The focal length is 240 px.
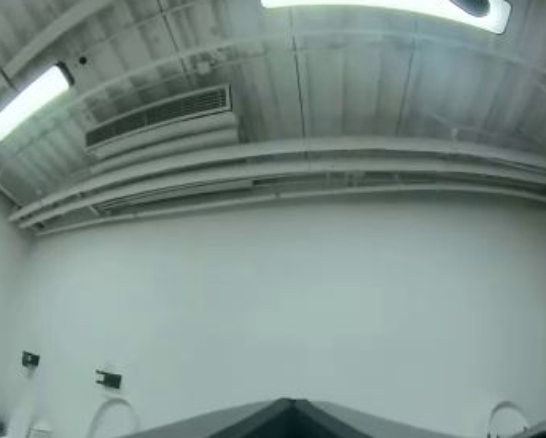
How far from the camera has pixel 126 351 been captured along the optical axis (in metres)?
1.337

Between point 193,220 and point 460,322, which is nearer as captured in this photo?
point 460,322

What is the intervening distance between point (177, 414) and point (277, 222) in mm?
1438

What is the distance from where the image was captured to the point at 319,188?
1.808 m

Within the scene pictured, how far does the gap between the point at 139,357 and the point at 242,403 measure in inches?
30.90

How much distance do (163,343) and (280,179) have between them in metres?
1.481

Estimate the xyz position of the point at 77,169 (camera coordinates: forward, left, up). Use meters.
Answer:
(2.175, 1.984, 0.608)

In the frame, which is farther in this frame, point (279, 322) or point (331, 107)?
point (331, 107)

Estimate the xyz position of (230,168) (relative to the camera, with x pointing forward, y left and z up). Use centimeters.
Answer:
(174.1, 30.2, 36.5)

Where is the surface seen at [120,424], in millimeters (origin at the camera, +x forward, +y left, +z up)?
(893, 893, -1071)

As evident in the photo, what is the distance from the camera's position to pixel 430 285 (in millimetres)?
1269

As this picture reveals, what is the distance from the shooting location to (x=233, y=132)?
1626mm

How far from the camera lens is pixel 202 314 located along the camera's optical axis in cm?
141.6

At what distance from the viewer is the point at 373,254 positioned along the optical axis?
1.476m

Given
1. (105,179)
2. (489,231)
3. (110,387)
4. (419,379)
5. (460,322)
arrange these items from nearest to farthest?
(419,379), (460,322), (110,387), (489,231), (105,179)

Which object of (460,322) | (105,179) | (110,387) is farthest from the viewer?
(105,179)

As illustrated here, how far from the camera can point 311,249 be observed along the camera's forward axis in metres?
1.578

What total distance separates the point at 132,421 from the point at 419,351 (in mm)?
1647

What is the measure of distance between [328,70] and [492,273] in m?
1.712

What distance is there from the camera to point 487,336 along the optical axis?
3.265 feet

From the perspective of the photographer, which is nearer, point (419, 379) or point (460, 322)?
point (419, 379)

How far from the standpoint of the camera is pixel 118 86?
159.6 cm

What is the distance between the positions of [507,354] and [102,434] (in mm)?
2451
